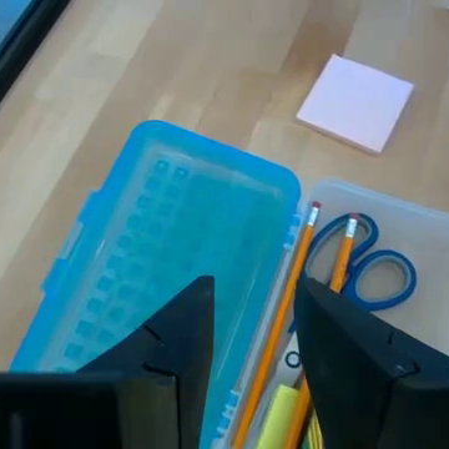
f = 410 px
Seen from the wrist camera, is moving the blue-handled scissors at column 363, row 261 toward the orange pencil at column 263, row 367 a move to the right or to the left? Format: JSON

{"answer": "left"}

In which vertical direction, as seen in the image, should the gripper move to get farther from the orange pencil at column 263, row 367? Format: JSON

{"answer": "up"}

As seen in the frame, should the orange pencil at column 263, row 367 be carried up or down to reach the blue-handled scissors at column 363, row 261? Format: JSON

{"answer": "up"}

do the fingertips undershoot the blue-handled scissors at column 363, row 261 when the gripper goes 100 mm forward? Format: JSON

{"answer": true}

